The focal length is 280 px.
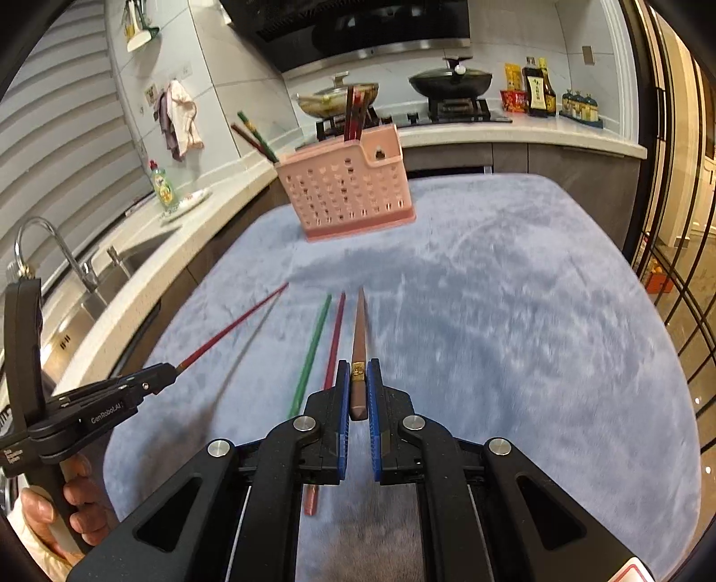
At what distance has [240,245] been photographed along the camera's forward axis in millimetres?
532

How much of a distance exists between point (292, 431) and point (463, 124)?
909 mm

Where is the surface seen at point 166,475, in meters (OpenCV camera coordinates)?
(-0.202, 0.182, 0.193)

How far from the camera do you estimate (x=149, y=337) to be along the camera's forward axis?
0.390 metres

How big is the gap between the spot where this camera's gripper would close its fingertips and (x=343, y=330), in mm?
157

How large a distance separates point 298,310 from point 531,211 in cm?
37.4

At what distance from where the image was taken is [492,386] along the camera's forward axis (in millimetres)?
194

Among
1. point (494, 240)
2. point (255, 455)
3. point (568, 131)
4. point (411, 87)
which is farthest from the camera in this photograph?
point (411, 87)

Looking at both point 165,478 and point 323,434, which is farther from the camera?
point 165,478

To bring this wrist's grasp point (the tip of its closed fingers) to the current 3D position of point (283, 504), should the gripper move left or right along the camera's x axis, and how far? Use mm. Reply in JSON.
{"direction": "left", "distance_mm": 18}

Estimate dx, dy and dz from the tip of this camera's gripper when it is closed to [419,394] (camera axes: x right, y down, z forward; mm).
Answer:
(47, 39, 81)

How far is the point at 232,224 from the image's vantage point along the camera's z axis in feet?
2.030

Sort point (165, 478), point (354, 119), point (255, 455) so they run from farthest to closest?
point (354, 119) → point (165, 478) → point (255, 455)

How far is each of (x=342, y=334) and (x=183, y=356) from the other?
23.5cm

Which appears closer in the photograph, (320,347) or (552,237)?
(320,347)

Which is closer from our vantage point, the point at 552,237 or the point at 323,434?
the point at 323,434

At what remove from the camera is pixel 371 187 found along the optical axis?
376 mm

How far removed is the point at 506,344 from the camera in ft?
0.711

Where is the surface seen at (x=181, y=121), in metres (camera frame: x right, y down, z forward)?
(-0.623, -0.627, 0.669)

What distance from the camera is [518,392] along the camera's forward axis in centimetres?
18.2

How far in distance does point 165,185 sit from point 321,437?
114.4 centimetres

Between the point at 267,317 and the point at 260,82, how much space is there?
1.143 m

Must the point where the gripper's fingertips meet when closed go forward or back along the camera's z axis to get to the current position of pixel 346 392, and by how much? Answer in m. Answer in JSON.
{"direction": "back", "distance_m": 0.029}

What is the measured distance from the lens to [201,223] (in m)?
0.522

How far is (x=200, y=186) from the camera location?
89.8 centimetres

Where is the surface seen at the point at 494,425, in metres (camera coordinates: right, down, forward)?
(0.098, 0.091, 0.171)

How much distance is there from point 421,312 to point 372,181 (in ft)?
0.689
